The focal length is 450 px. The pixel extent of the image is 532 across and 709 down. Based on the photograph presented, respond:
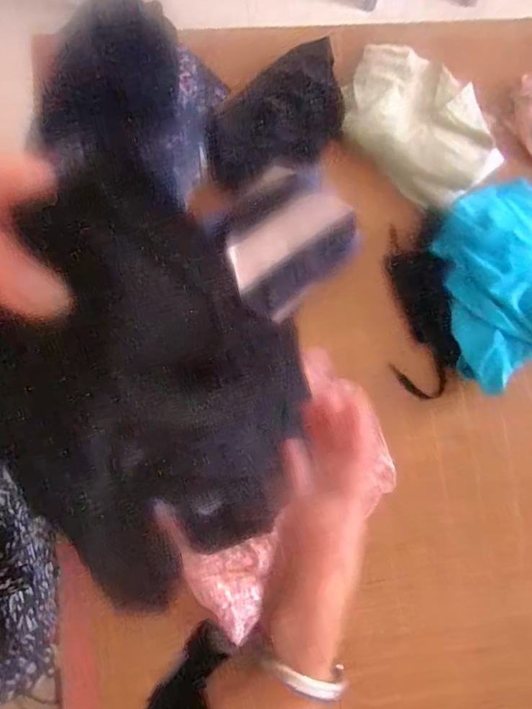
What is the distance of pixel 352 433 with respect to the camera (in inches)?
10.86

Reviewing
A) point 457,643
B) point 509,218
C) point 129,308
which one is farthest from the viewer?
point 509,218

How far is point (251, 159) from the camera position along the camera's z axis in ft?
2.541

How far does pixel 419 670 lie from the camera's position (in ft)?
2.159

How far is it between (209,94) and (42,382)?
0.501 metres

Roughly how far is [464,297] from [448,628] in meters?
0.506

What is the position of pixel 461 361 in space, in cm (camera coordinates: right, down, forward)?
(30.0, 1.6, 74.6)

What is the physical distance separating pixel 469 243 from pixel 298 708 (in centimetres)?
70.1

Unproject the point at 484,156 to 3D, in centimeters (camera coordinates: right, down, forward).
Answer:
(35.2, -32.2, 81.0)

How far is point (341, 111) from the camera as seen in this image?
2.712 ft

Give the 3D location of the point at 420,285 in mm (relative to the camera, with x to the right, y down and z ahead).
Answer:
(239, -106, 760)

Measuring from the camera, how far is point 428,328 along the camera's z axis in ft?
2.480

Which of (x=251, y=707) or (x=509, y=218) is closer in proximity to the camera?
(x=251, y=707)

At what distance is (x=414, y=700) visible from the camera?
64.0 centimetres

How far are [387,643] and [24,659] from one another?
518mm

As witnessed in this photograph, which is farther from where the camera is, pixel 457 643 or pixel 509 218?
pixel 509 218

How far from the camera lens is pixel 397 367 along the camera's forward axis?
756mm

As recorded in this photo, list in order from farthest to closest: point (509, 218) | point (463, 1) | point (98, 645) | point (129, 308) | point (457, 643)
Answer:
point (463, 1) > point (509, 218) > point (457, 643) > point (98, 645) > point (129, 308)

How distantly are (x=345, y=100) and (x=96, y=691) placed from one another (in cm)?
100.8

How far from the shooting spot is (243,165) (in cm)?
76.4

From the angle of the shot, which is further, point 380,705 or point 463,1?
point 463,1

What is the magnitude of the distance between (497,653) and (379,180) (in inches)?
29.95

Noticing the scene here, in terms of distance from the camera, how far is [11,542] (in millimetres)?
342
